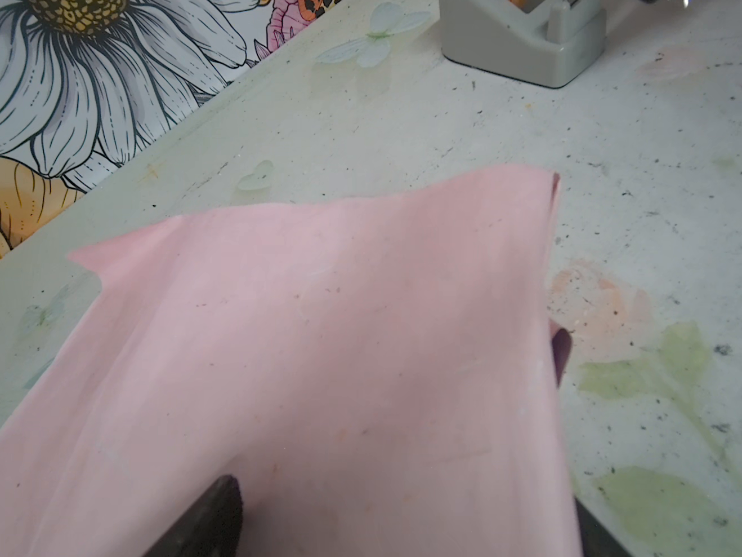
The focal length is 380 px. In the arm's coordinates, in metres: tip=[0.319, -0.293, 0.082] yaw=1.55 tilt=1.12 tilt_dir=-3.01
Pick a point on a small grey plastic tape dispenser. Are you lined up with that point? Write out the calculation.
Small grey plastic tape dispenser: pixel (523, 25)
Going straight down, the gripper lands at: (384, 502)
Gap right in the picture ≈ 0.089 m
Gap up in the picture ≈ 0.264 m
Picture right, in the arm's axes = (cos(yaw), sin(yaw)) = (cos(1.55), sin(1.55)) = (0.021, 1.000)
Picture up, in the arm's axes = (-sin(yaw), cos(yaw)) = (-1.000, 0.021)
Move = gap right * picture right + gap up * picture up = 0.089 * (0.021, 1.000) + 0.264 * (-1.000, 0.021) = (-0.262, 0.095) m
New position = tip + move = (0.319, -0.293) + (-0.262, 0.095) = (0.057, -0.198) m
Length of the move = sqrt((-0.262)^2 + 0.095^2) = 0.279 m
Lined up (within 0.02 m)? 0.279 >= 0.02, so no
